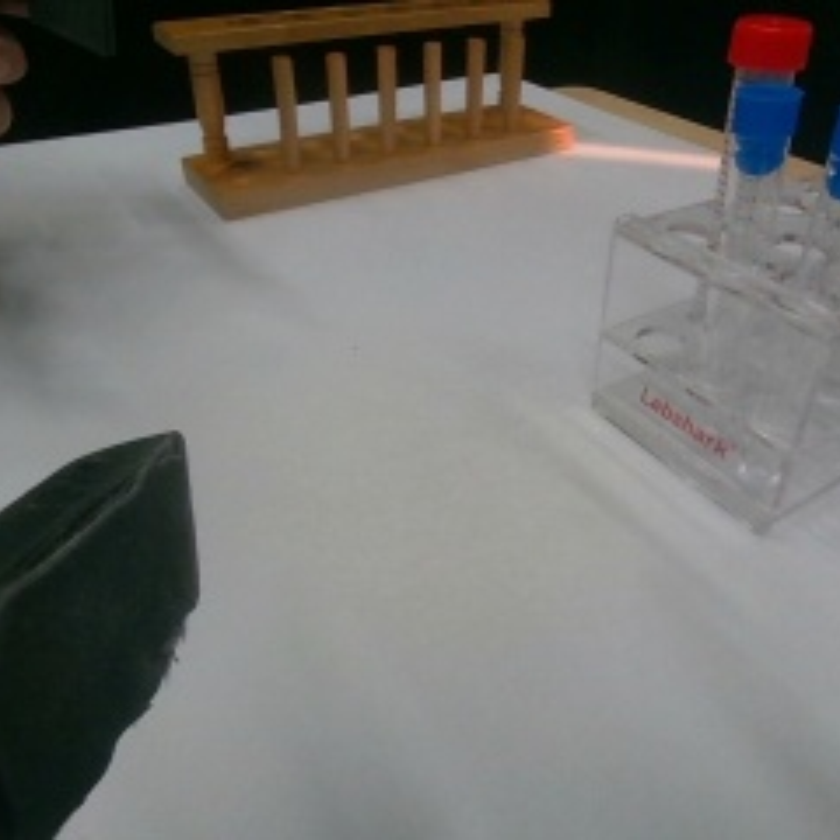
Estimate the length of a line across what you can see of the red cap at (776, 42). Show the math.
Physical size ≈ 2.0 cm
Edges: (733, 40), (807, 45)
Size in the image = √((807 − 733)² + (45 − 40)²) = 74 px
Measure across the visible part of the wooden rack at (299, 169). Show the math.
Physical size ≈ 20.4 cm
Edges: (199, 119), (523, 58)
Size in the image = √((523 − 199)² + (119 − 58)²) = 330 px
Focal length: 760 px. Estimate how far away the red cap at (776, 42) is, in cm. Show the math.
Distance from the camera = focal length × physical size ÷ size in the image = 760 × 2.0 ÷ 74 = 20.5 cm
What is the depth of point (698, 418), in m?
0.24
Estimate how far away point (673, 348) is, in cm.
24.1
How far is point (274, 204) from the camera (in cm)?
41.2
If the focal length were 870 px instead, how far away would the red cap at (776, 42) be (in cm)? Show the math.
Distance from the camera = focal length × physical size ÷ size in the image = 870 × 2.0 ÷ 74 = 23.5 cm
